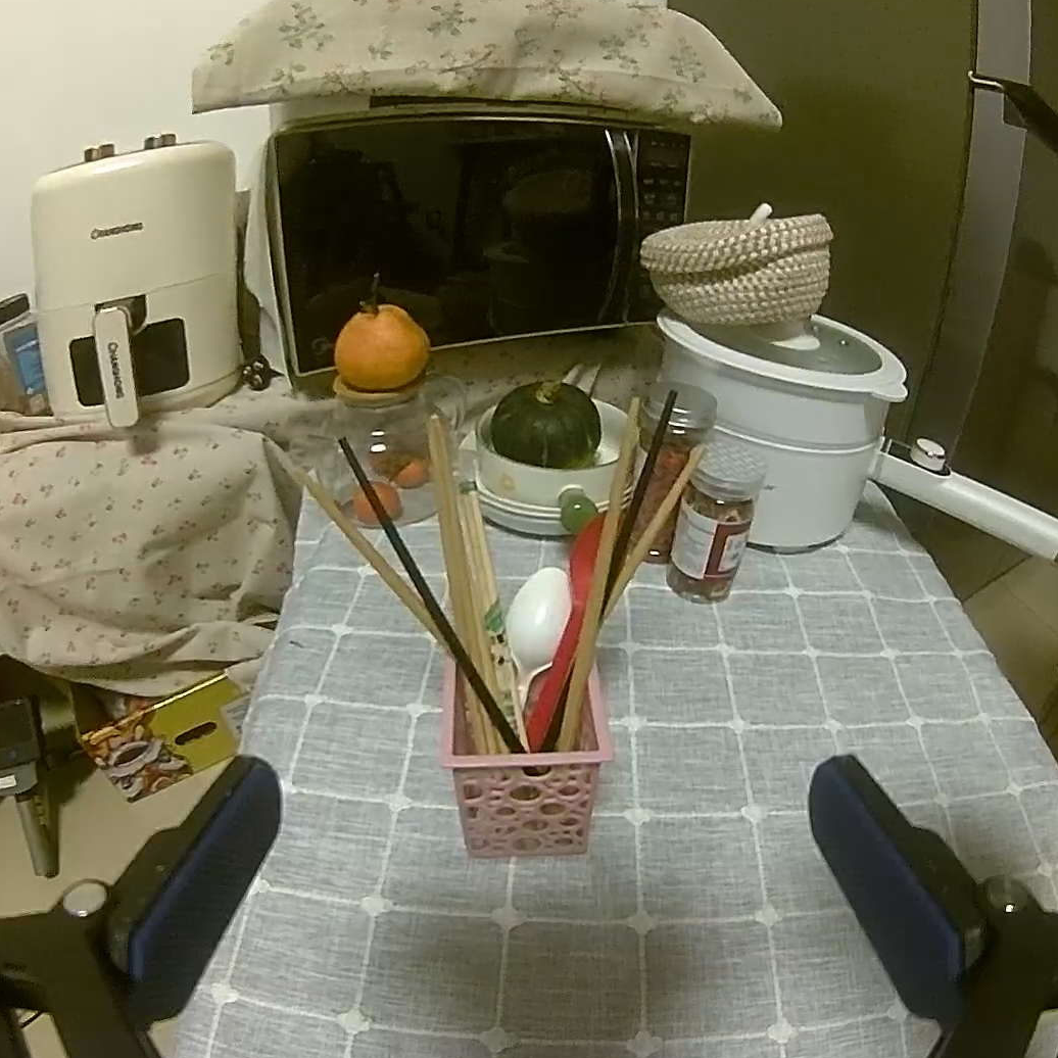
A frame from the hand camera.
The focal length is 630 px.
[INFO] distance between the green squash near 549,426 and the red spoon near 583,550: 254 millimetres
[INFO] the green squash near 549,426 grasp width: 97 millimetres
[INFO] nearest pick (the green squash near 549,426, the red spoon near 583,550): the red spoon
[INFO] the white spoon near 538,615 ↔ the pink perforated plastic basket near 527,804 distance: 94 millimetres
